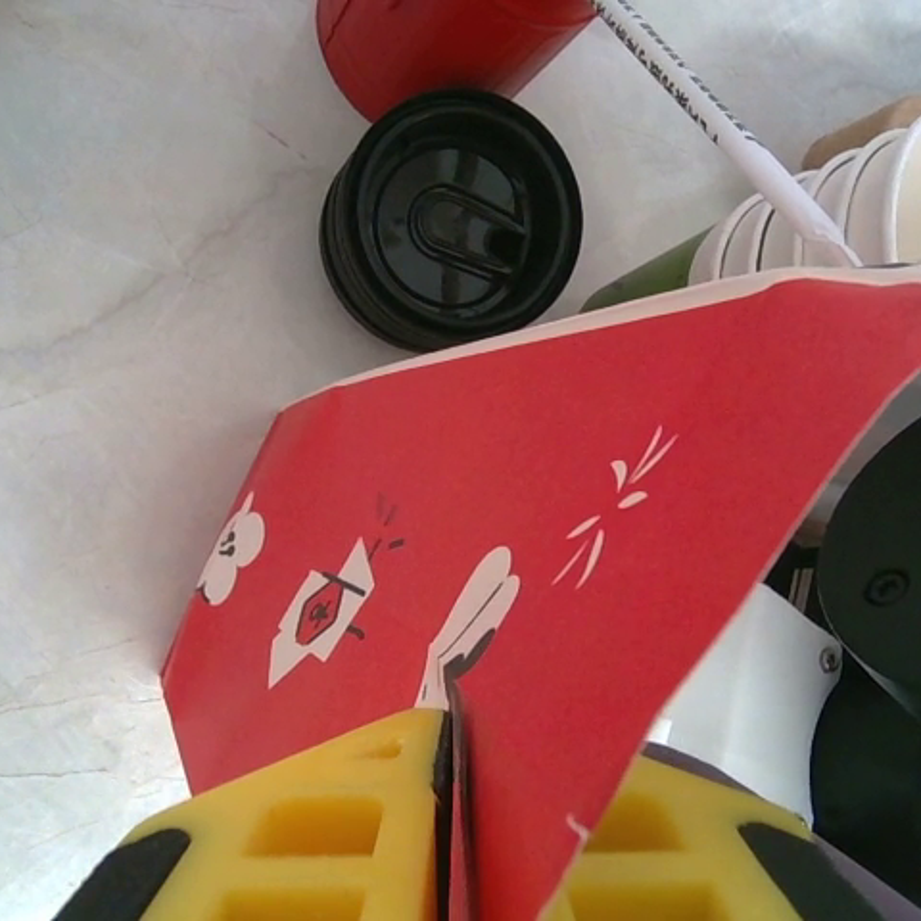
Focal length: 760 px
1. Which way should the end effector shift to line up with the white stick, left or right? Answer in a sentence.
To line up with the white stick, the gripper must shift right.
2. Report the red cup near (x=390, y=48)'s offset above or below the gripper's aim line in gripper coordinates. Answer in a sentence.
The TCP, moving up or down in the end effector's frame to center on the red cup near (x=390, y=48), needs to go 8.9 cm up.
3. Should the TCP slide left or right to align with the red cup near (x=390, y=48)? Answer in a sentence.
The red cup lies to the gripper's left.
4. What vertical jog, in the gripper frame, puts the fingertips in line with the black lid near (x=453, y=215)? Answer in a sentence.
Measured in the wrist cam image, the black lid near (x=453, y=215)'s vertical distance from the end effector's aim line is 3.1 cm up.
